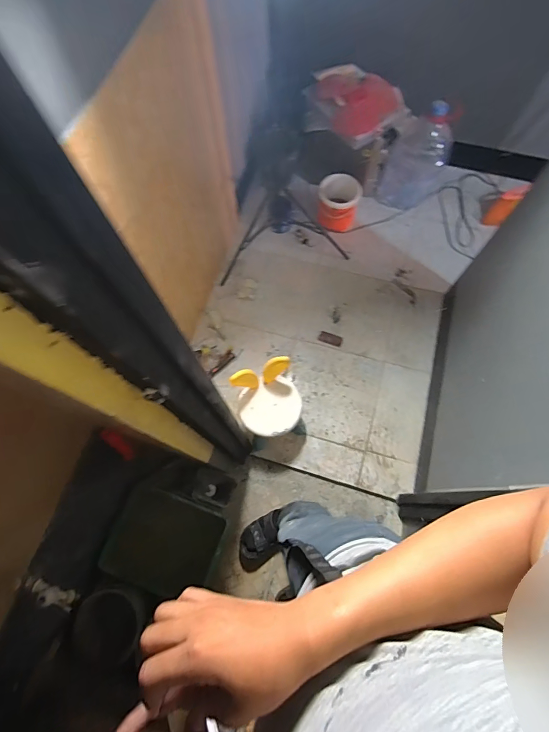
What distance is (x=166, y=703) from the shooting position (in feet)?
0.991

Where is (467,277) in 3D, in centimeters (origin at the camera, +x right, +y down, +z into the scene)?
(72.8, -33.3, 141.2)

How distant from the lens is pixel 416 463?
145.1 cm

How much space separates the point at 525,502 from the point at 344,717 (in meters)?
0.229

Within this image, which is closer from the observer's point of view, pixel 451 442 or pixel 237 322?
pixel 451 442

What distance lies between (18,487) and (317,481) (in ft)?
3.185

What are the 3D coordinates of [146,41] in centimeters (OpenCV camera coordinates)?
(-28.8, -73.0, 84.4)

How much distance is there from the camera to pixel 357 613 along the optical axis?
12.24 inches

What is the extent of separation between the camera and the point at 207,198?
1404 mm

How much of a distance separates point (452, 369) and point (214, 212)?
108.6 cm

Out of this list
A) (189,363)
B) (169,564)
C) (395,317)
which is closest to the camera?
(189,363)

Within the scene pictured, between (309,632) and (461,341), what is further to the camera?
(461,341)

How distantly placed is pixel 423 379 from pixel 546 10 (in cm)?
133.9

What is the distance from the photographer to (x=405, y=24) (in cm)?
144.5

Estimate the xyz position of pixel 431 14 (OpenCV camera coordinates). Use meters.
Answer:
(0.586, -1.312, 1.400)

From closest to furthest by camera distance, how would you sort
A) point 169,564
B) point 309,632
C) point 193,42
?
point 309,632 → point 193,42 → point 169,564

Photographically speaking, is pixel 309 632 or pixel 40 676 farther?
pixel 40 676

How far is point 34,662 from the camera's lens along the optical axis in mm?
1071

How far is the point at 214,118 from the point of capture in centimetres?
128.2

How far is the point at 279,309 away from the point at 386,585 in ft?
4.704

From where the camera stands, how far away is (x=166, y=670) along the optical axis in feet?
0.923

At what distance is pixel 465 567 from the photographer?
0.318m

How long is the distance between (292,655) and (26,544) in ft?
2.941
